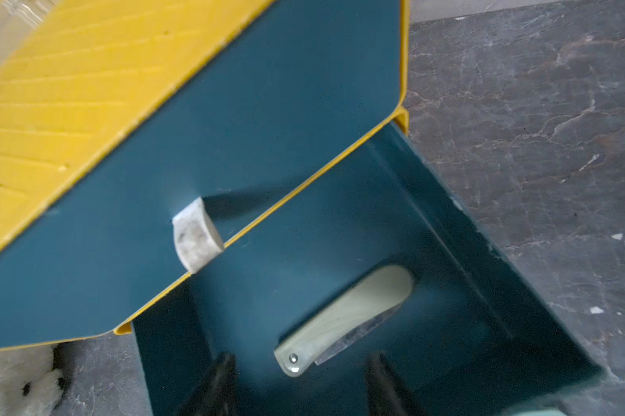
Must the end effector translate rightward to align with the pale tab handle at column 198, row 235? Return a boolean.
false

What's the approach distance from the fingertips to the pale tab handle at column 198, row 235?
1.2 cm

